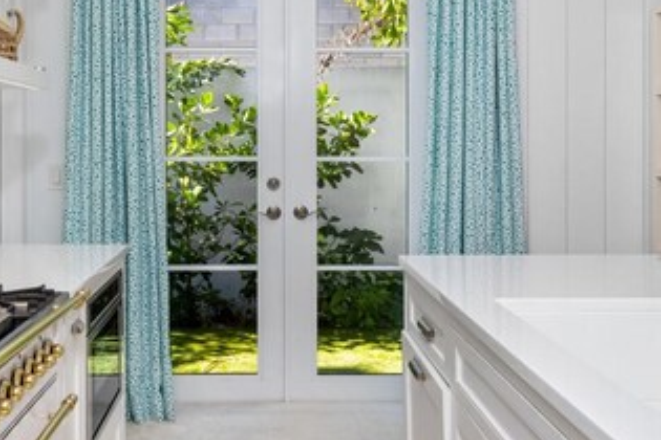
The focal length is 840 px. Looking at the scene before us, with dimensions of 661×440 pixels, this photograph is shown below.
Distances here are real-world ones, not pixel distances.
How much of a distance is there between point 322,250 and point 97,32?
4.62 ft

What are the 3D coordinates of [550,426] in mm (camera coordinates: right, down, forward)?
(317, 298, 1280)

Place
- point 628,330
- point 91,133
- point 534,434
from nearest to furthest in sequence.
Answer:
1. point 534,434
2. point 628,330
3. point 91,133

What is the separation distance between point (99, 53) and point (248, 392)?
167 cm

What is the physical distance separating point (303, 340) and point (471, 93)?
4.41ft

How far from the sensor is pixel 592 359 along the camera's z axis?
1836 mm

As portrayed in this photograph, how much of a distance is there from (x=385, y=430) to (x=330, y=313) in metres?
0.59

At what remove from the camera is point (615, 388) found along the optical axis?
47.6 inches

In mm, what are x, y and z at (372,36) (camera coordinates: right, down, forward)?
(190, -843, 3807)

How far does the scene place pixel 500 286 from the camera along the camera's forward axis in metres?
2.02

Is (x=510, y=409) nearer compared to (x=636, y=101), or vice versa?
(x=510, y=409)

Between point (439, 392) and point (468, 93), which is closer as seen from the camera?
point (439, 392)

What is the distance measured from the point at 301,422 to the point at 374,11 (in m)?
1.85

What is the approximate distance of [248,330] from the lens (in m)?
3.90

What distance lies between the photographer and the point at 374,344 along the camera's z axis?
394 centimetres

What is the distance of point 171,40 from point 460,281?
7.14ft

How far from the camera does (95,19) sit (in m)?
3.46

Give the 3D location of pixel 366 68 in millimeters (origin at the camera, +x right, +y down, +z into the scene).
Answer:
(160, -698, 3813)

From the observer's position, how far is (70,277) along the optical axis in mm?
2175

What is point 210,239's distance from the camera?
3.84 meters

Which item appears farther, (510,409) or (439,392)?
(439,392)

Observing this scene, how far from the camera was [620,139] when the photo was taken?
12.4ft

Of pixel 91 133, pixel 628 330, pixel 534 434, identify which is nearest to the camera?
pixel 534 434
